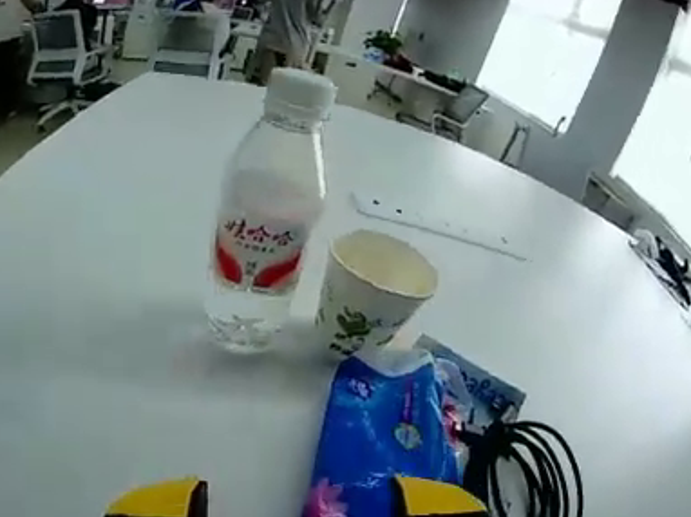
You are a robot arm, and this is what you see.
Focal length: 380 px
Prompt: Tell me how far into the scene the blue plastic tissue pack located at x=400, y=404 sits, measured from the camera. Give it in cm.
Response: 21.7cm.

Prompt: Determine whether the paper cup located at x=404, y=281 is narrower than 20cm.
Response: Yes.

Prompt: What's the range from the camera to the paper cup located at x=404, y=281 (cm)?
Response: 24.8cm.

